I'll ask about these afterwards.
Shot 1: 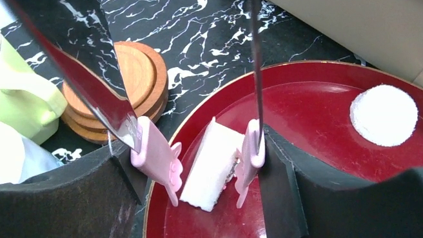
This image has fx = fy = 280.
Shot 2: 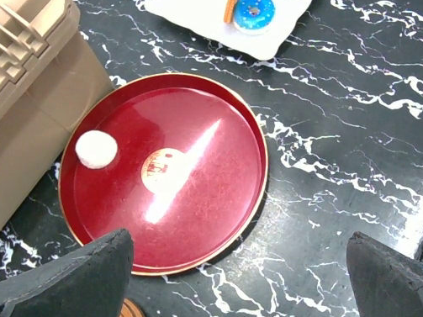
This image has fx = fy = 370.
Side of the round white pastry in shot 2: left.
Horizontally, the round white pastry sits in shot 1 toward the right.
